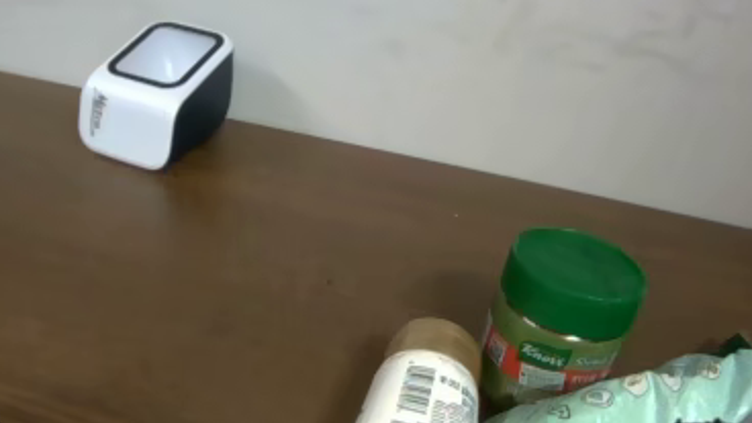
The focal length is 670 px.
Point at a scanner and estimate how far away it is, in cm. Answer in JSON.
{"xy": [158, 95], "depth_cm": 51.4}
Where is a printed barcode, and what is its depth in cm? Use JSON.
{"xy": [417, 389], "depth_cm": 28.7}
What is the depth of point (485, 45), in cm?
56.7
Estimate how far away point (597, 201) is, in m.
0.590
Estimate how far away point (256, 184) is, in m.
0.536
